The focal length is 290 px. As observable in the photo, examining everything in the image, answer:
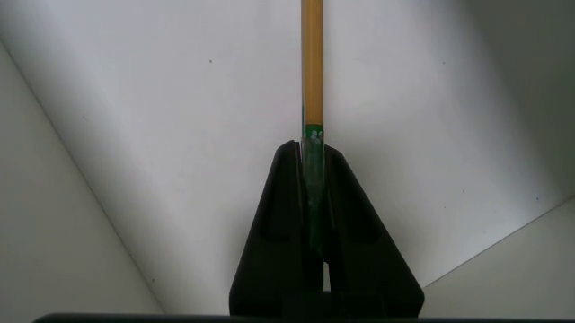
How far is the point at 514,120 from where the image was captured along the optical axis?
18.6 cm

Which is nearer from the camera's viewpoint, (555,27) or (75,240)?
(75,240)

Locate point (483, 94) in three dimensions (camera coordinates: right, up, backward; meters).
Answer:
(0.126, 0.042, -0.185)

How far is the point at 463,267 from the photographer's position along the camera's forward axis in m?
0.178

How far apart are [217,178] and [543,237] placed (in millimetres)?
192

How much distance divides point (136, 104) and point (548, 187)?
0.262 m

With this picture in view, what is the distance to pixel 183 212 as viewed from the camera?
0.577ft

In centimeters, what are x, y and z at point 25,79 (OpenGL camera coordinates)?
(-15.2, 4.7, -17.1)

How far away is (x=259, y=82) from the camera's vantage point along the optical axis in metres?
0.177

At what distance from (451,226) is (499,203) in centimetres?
3.6

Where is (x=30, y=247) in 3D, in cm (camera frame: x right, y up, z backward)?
(-10.3, -3.5, -11.7)

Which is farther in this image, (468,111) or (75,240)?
(468,111)

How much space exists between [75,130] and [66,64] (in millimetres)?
39

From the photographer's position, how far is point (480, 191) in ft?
0.600

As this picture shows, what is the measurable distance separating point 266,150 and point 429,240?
11.4 centimetres

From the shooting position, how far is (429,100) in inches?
7.19

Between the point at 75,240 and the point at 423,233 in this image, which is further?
the point at 423,233

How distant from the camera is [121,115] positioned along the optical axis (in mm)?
173

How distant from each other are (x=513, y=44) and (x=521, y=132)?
0.057 meters

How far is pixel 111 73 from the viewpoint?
0.173 metres

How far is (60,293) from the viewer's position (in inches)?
4.67
